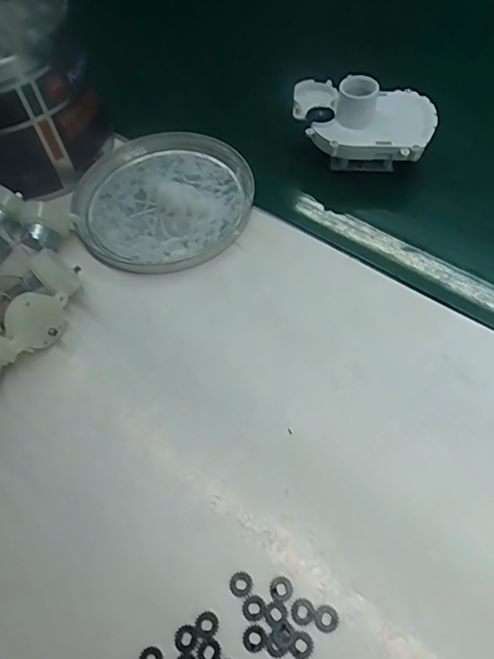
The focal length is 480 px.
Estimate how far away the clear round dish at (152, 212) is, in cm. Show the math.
Edges: (71, 200), (254, 200)
Real size ≈ 13.3 cm
Apparent size = 254 - 71 = 183 px
Distance from the camera = focal length * real size / apparent size = 480 * 13.3 / 183 = 34.9 cm
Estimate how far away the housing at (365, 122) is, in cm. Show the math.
Edges: (292, 115), (438, 116)
Real size ≈ 10.8 cm
Apparent size = sqrt((438 - 292)^2 + (116 - 115)^2) = 146 px
Distance from the camera = focal length * real size / apparent size = 480 * 10.8 / 146 = 35.5 cm
